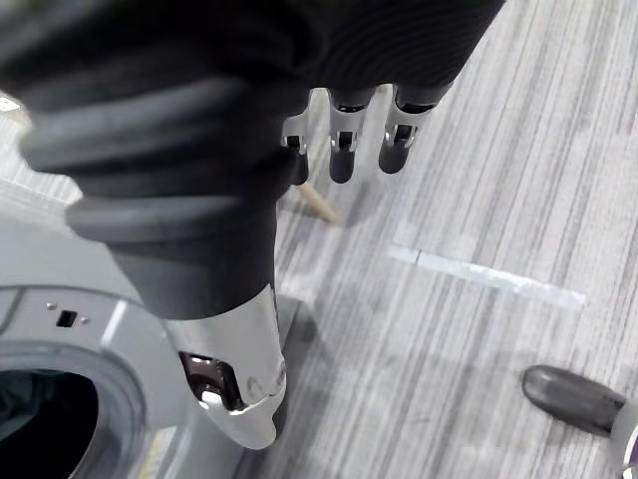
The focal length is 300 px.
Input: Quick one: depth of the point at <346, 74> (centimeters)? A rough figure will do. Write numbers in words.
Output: Seven centimetres.
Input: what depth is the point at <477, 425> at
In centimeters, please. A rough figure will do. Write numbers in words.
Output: Forty-seven centimetres.
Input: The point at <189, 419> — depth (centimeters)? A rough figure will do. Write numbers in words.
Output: Forty-six centimetres.
